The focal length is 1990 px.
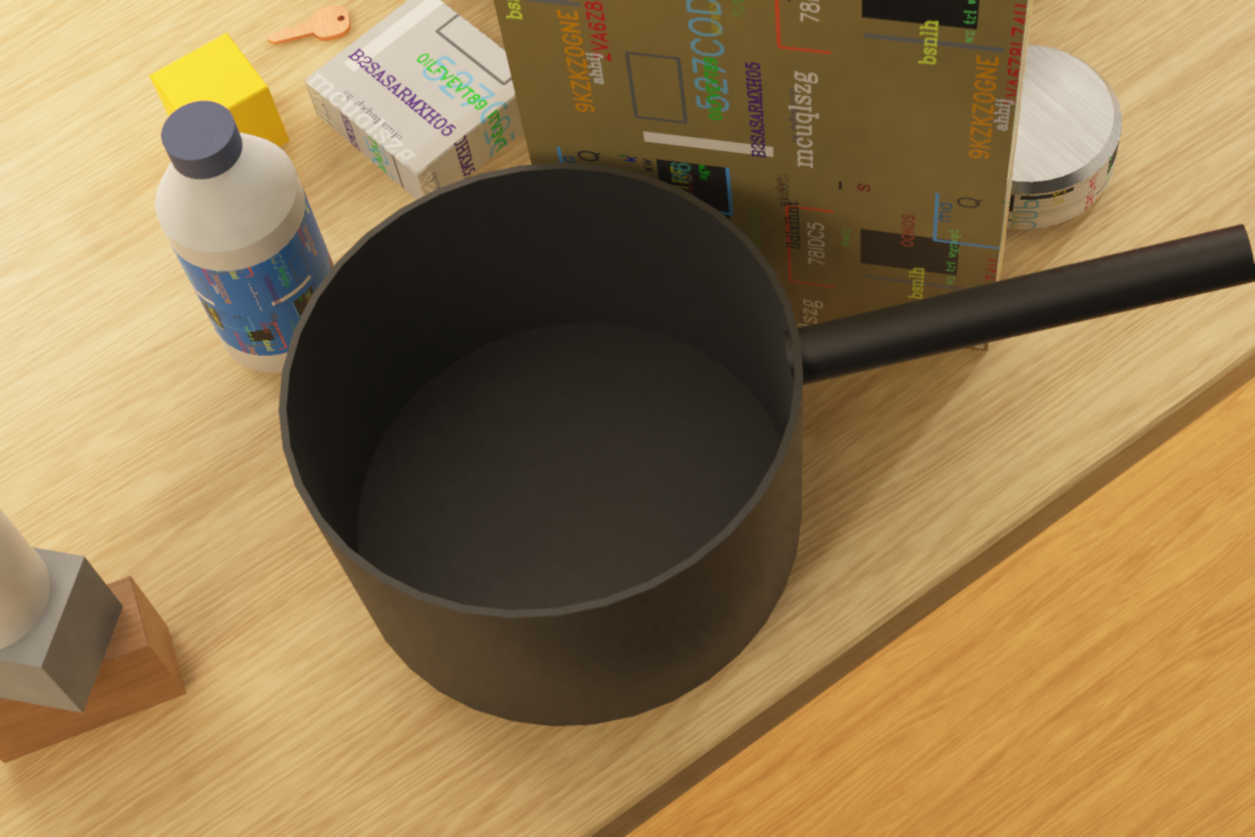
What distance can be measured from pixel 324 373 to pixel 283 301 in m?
0.070

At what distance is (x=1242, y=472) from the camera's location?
1663 mm

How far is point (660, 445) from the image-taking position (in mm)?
860

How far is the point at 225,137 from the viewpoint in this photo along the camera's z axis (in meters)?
0.794

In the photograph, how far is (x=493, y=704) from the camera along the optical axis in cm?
79.5

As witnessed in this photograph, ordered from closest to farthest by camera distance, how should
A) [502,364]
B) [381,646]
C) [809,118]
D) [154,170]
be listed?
[809,118] < [381,646] < [502,364] < [154,170]

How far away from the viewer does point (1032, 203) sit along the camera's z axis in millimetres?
878

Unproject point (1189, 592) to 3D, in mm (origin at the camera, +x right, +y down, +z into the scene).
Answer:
(457, 141, 1615)

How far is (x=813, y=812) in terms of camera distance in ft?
5.101

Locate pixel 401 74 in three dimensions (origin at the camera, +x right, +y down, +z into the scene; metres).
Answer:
(-0.108, -0.164, 0.946)

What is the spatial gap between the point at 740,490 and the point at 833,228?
0.388 feet

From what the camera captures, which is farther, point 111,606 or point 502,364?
point 502,364

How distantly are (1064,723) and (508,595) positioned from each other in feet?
2.805

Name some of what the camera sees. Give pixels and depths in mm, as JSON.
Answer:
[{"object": "key", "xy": [317, 26], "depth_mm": 998}, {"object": "pot", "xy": [603, 424], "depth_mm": 867}]

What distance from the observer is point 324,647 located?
832 millimetres

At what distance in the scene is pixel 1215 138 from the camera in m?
0.916

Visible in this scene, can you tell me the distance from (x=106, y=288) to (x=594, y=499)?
26.4cm

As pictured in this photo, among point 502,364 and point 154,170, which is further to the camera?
point 154,170
